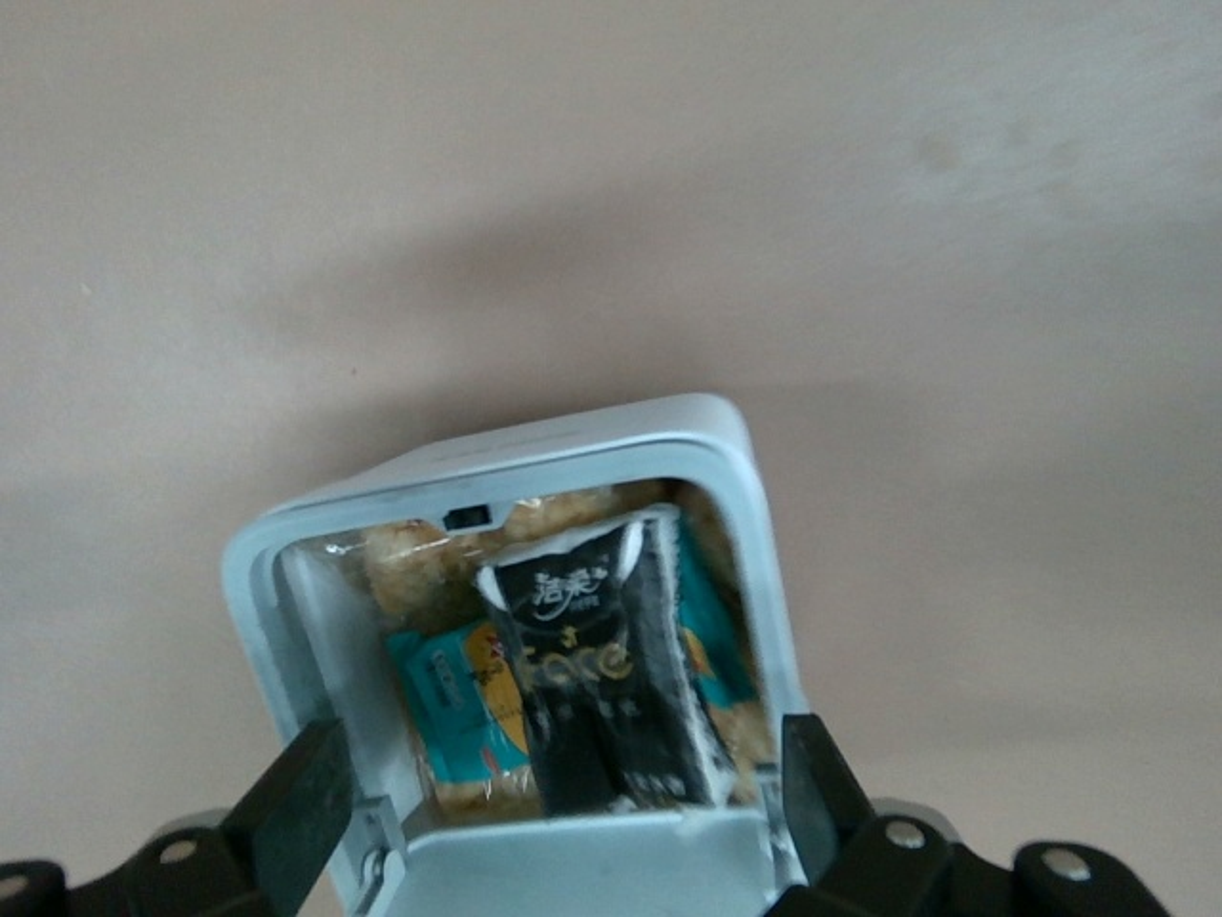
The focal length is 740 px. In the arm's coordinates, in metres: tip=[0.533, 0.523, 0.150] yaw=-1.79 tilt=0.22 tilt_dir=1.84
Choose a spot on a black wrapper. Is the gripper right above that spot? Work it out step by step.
Black wrapper: at (604, 667)
Going straight down, the gripper lands at: (597, 660)
Gap right in the image ≈ 0.001 m
Gap up in the image ≈ -0.002 m
Image right, in the arm's axes = (cos(yaw), sin(yaw)) = (cos(-1.79), sin(-1.79)) = (-0.217, -0.976)
Image up, in the arm's axes = (-sin(yaw), cos(yaw)) = (0.976, -0.217)
Move = gap right × image right + gap up × image up = 0.001 × (-0.217, -0.976) + (-0.002) × (0.976, -0.217) = (-0.002, -0.001) m
Goal = tip + move = (0.533, 0.523) + (-0.002, -0.001) = (0.531, 0.522) m
Distance to move = √((-0.002)² + (-0.001)²) = 0.002 m
Lined up (within 0.02 m)? 0.002 < 0.02, so yes
